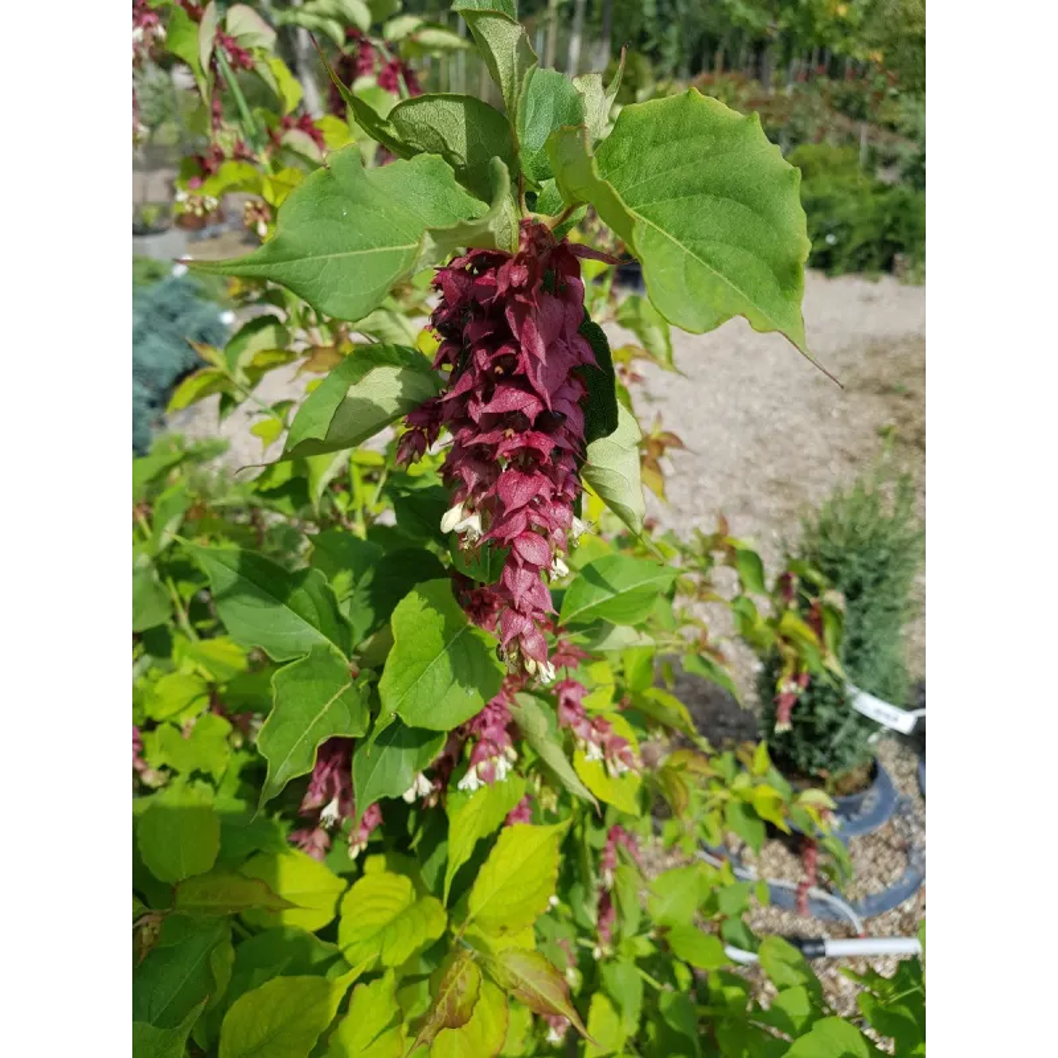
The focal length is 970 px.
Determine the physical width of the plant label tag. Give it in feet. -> 0.1 ft
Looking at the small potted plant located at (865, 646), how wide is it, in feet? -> 0.7 ft
